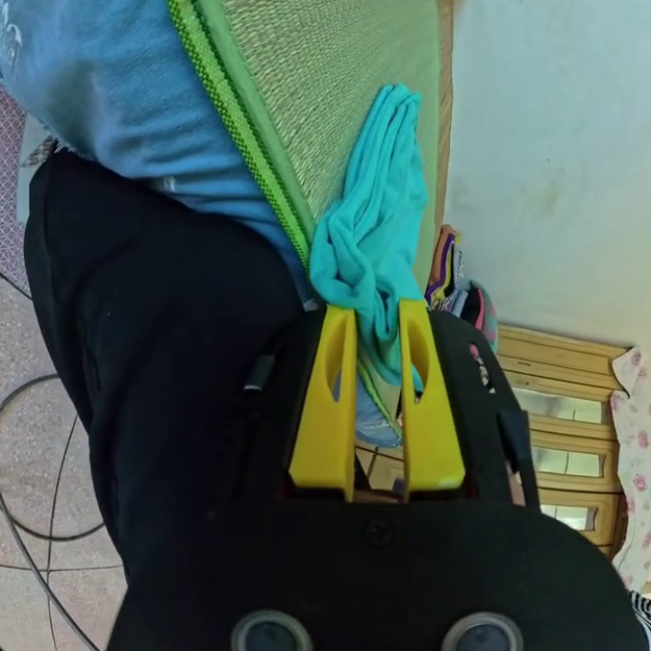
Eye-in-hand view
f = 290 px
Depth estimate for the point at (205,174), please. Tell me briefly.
About 0.23 m.
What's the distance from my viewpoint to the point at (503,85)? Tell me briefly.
Close to 1.04 m.
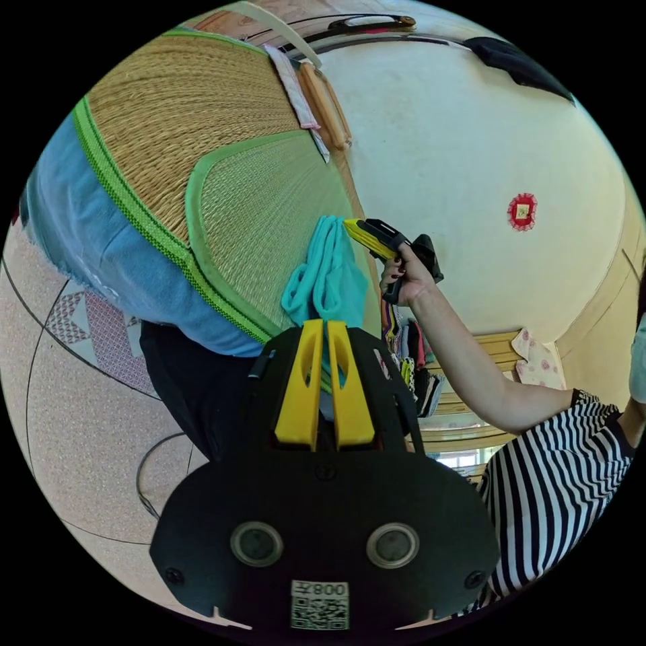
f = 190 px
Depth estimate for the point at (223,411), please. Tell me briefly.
About 0.29 m.
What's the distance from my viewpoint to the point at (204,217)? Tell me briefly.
Close to 0.19 m.
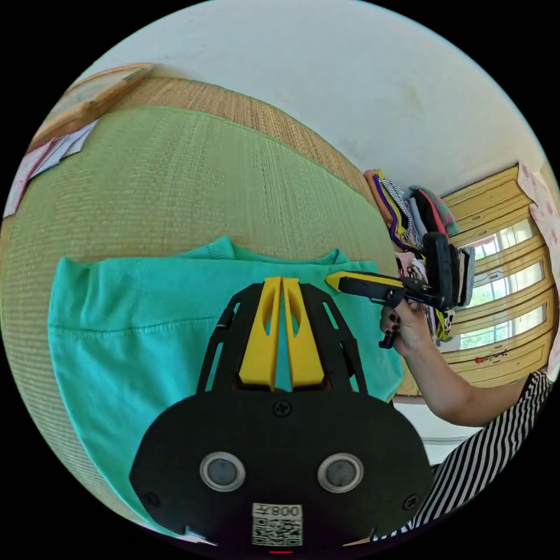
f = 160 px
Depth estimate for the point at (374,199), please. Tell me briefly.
About 1.11 m.
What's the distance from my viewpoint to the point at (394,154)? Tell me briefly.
Close to 0.94 m.
